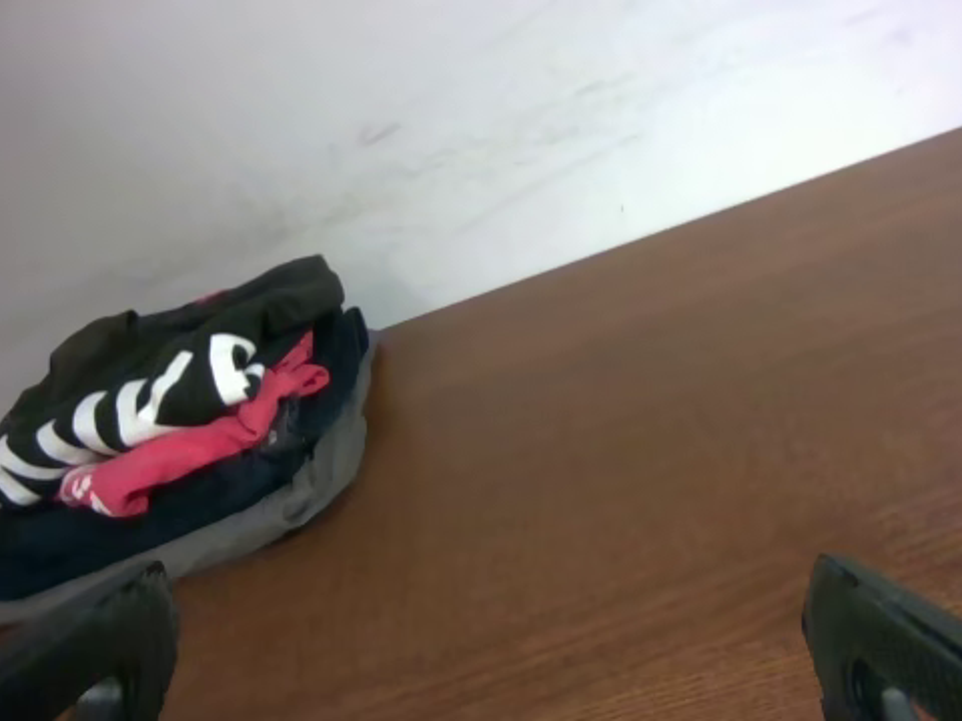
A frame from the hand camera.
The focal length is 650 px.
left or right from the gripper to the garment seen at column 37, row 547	Left
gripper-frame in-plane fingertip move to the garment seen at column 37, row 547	Left 11.5 in, then down 8.5 in
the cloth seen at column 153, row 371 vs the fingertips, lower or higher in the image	Higher
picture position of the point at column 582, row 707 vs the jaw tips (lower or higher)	Lower
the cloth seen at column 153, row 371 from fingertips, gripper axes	Left 8.5 in, then down 4.4 in, then forward 11.5 in
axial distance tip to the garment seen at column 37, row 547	9.6 in
